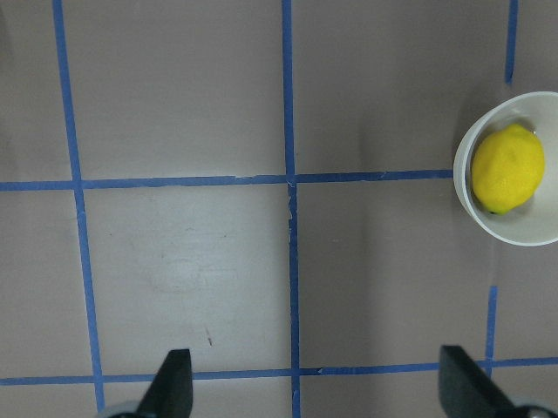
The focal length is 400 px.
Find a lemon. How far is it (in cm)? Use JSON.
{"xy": [506, 169], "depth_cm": 40.7}
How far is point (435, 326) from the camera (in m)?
0.493
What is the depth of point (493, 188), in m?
0.414
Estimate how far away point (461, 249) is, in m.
0.478
